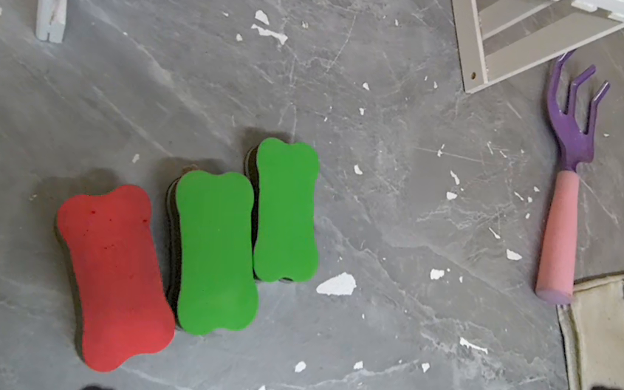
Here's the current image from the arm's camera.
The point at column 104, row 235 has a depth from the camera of 225 millimeters.
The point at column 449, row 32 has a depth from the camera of 378 millimeters.
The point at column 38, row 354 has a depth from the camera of 227 millimeters.
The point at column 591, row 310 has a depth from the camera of 400 millimeters.
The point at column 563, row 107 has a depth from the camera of 435 millimeters.
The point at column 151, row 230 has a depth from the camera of 255 millimeters.
